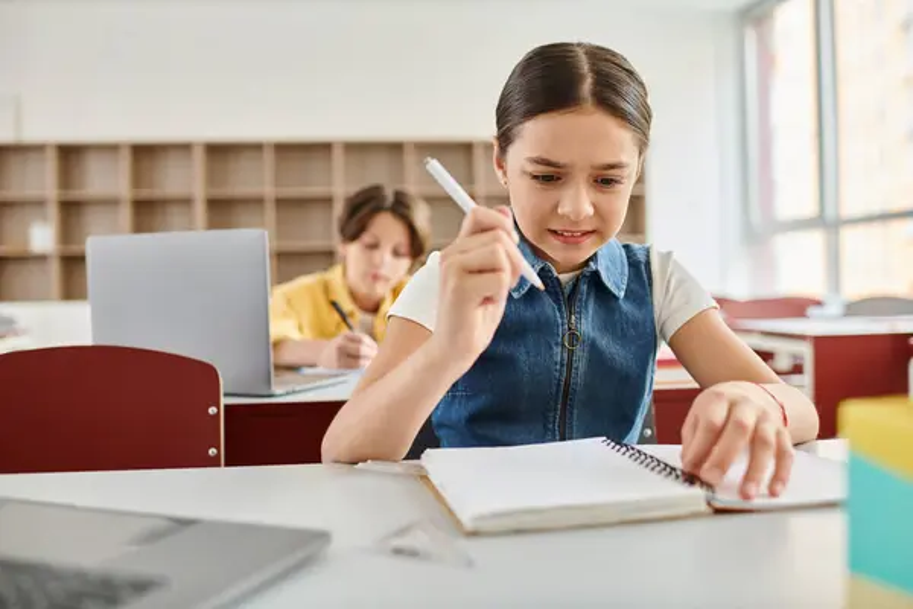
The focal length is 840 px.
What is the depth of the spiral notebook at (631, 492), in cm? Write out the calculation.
Opposite edges: (436, 492), (845, 465)
Physical span ≈ 34.3 cm
Span in pixels = √((845 - 436)² + (492 - 465)²) = 410 px
Distance = focal length · physical span / span in pixels = 840 · 34.3 / 410 = 70.3 cm
